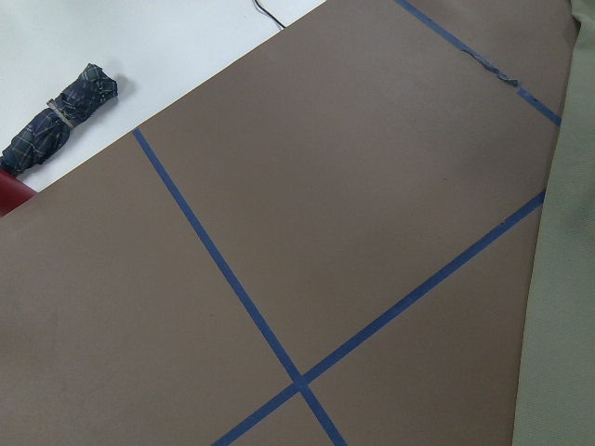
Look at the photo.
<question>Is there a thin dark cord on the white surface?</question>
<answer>Yes, near the top edge</answer>
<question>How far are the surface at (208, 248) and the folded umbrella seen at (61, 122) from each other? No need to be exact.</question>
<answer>41 cm</answer>
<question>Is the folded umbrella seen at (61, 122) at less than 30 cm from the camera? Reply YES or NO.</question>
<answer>NO</answer>
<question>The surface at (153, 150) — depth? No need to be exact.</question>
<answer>57 cm</answer>
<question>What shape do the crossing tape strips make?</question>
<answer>A cross, or X</answer>
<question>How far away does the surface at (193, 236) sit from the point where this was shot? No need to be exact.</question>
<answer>51 cm</answer>
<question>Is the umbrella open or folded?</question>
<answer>The umbrella is folded up and held with a strap.</answer>
